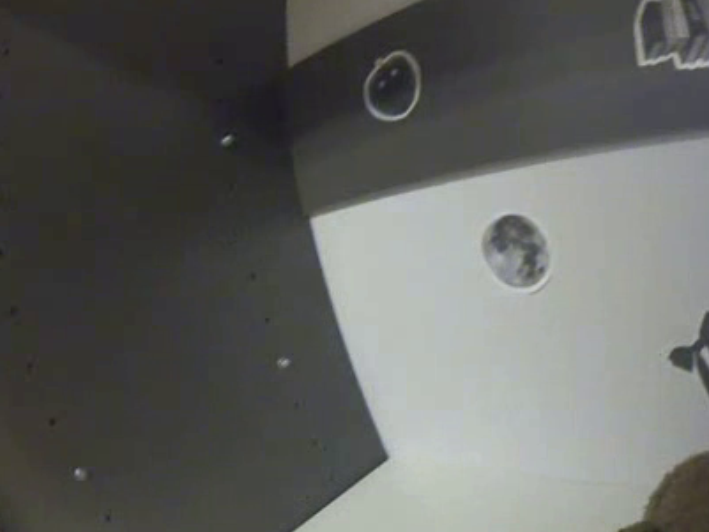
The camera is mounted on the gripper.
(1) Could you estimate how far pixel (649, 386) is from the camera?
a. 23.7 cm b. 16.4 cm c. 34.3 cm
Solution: a.
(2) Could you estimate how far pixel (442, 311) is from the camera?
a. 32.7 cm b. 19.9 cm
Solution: a.
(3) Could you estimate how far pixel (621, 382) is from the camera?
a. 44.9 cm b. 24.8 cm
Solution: b.
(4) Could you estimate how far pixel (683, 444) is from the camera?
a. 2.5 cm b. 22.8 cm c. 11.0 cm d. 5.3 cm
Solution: b.
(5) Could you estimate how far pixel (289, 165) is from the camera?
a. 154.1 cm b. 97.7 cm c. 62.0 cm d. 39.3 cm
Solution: d.
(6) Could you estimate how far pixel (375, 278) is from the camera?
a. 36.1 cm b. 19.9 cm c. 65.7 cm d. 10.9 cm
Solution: a.
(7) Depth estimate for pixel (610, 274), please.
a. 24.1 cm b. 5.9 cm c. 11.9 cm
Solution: a.
